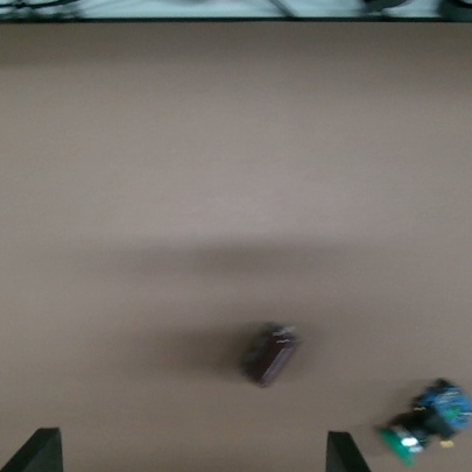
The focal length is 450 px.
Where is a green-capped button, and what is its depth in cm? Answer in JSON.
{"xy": [429, 418], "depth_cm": 38.9}
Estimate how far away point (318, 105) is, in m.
0.39
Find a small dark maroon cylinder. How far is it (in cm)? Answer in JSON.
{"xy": [267, 354], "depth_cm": 38.4}
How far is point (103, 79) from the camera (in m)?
0.39
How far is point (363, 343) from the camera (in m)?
0.41
